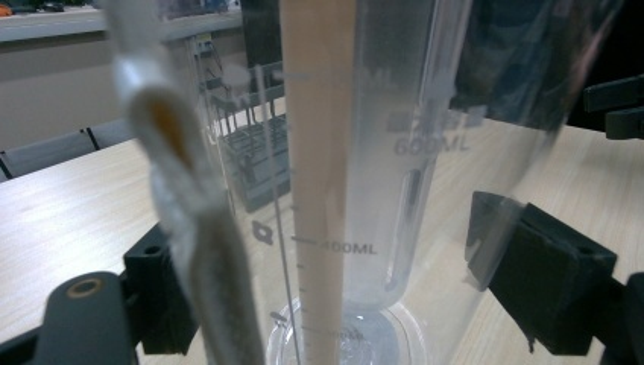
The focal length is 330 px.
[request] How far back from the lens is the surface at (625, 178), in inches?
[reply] 12.6 in.
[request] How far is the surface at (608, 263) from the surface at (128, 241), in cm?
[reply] 29.5 cm.
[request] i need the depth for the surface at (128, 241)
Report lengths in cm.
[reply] 26.5 cm.
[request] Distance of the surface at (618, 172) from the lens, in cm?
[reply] 32.9 cm.
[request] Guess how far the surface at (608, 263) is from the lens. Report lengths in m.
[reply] 0.063 m.
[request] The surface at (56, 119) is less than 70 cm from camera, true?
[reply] No.
